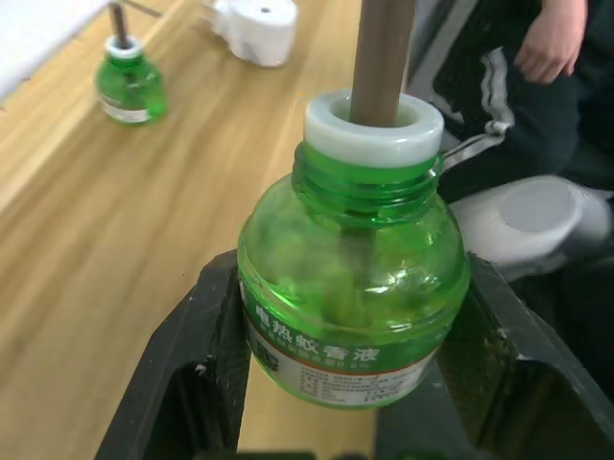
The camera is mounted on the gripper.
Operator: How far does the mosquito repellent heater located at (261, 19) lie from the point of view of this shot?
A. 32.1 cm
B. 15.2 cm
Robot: A
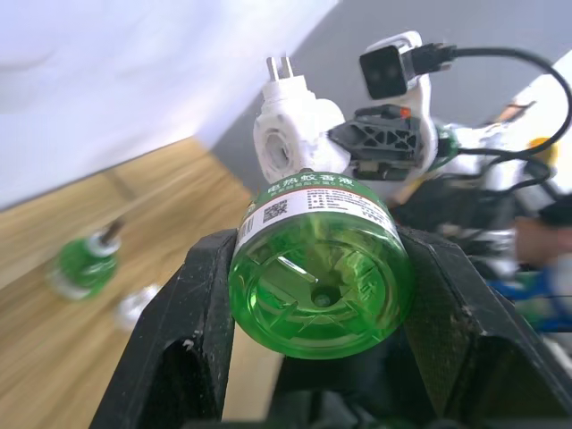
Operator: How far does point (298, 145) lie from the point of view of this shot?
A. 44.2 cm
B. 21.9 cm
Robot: B
